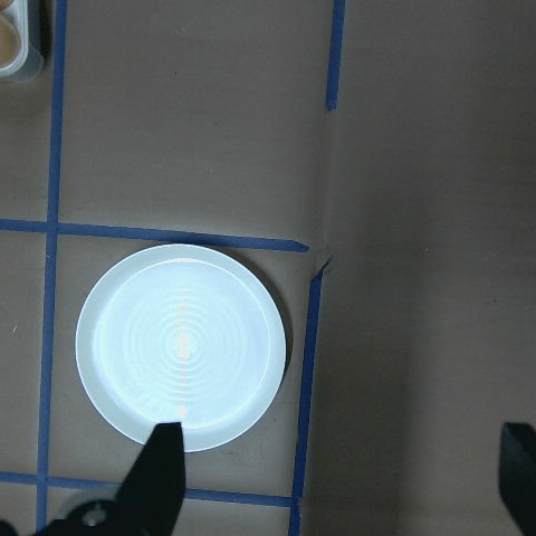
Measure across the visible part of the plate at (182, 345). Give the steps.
Physical span: about 18.4 cm
Opposite edges: (77, 327), (284, 365)
Apparent span = sqrt((284 - 77)^2 + (365 - 327)^2) = 210 px
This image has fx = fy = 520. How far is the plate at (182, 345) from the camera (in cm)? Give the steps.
Distance from the camera = focal length * physical span / apparent span = 520 * 18.4 / 210 = 45.6 cm
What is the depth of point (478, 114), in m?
0.44
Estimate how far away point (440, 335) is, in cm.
45.8
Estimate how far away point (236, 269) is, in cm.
44.7
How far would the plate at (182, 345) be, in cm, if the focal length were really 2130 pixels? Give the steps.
Distance from the camera = focal length * physical span / apparent span = 2130 * 18.4 / 210 = 186.6 cm
